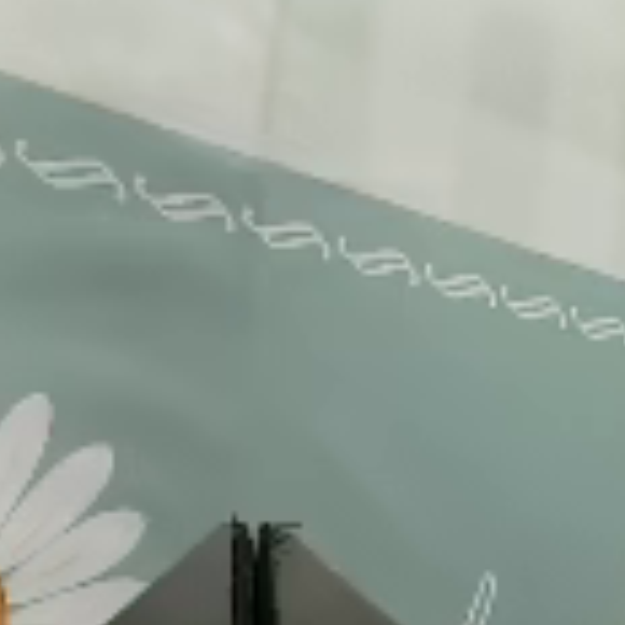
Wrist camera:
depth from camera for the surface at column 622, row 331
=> 45.5 cm
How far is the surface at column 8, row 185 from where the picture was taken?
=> 31.0 cm
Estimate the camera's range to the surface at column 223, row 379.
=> 34.6 cm
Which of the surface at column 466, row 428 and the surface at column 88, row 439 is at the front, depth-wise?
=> the surface at column 88, row 439
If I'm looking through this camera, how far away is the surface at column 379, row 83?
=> 39.0 cm
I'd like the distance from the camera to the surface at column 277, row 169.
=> 36.3 cm
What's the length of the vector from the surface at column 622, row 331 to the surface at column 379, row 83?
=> 13.3 cm
